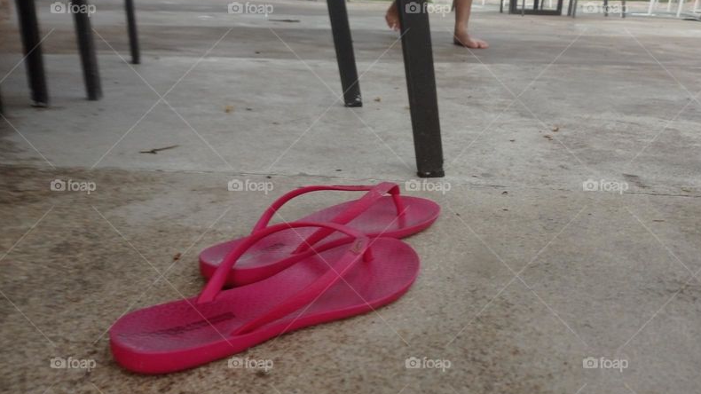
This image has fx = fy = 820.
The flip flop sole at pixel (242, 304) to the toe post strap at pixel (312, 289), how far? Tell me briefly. Just about 53 mm.
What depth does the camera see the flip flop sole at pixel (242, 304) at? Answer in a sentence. The camera is 544 mm from the flip flop sole at pixel (242, 304).
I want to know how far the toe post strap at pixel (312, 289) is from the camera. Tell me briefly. Estimated at 526 mm.
